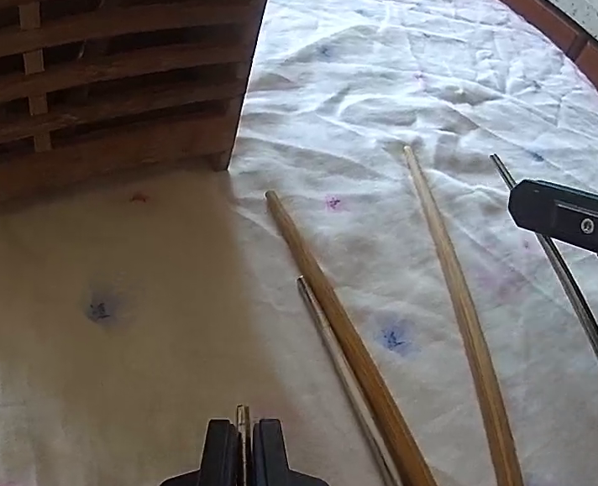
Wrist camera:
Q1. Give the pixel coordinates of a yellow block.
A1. This photo doesn't show any yellow block.

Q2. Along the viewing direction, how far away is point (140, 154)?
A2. About 178 mm from the camera.

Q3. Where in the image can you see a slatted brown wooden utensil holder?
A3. (19, 46)

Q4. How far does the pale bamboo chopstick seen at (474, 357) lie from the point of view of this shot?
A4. About 176 mm from the camera.

